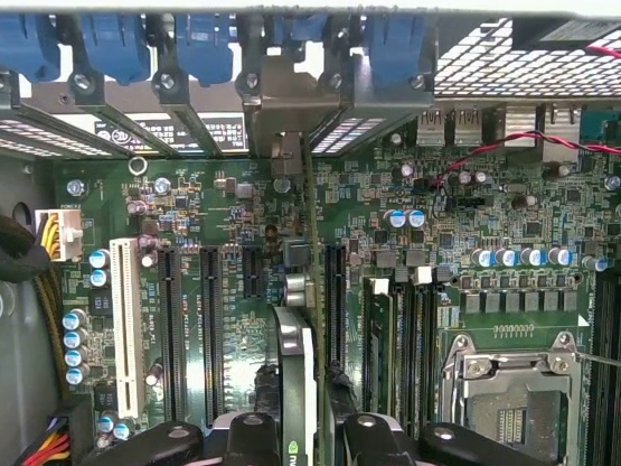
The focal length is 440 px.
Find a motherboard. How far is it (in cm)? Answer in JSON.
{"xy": [449, 283], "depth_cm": 22.5}
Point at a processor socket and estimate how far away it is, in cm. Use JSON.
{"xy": [516, 397], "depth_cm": 23.1}
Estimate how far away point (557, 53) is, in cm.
13.1
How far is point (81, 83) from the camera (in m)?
0.104
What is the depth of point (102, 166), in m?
0.214
